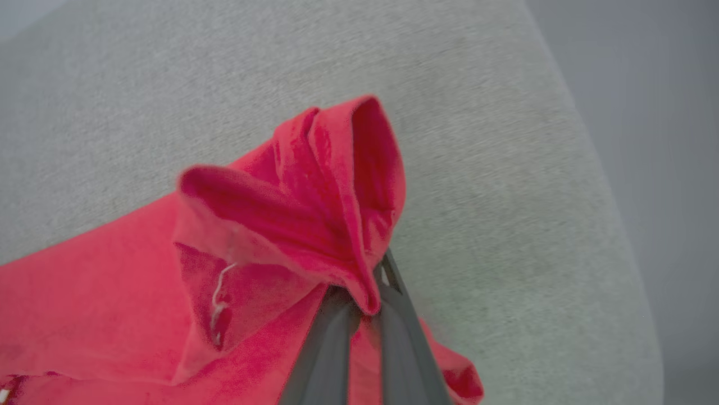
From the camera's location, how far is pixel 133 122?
0.199m

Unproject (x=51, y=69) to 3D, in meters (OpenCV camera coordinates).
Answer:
(-0.264, -0.114, 0.223)

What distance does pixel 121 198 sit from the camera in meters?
0.196

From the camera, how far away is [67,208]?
20.1cm

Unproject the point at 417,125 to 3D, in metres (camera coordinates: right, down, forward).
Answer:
(0.034, -0.045, 0.162)

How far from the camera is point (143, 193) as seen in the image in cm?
19.3

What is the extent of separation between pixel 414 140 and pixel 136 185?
0.196m

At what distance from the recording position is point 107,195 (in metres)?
0.198

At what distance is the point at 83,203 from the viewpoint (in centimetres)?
20.0

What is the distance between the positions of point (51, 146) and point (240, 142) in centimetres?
17.6

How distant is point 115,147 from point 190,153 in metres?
0.067

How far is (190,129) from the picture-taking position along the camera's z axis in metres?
0.189

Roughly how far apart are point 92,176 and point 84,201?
0.019 meters

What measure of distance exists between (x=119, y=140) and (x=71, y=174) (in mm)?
50

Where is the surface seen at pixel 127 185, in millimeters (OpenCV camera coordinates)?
(-166, -12, 196)

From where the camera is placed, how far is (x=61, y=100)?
0.721 feet

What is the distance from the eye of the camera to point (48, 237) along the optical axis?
20.1 cm

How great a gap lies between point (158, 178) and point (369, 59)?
0.540ft
